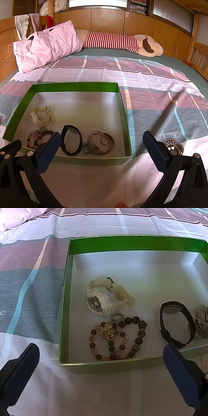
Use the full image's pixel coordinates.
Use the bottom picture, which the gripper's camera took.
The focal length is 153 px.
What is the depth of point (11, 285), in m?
0.288
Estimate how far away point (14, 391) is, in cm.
5.9
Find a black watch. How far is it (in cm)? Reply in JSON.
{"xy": [176, 324], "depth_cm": 22.7}
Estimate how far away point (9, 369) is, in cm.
6.4
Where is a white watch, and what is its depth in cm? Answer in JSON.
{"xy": [104, 298], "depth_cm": 21.6}
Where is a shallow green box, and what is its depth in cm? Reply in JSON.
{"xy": [64, 302], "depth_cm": 18.3}
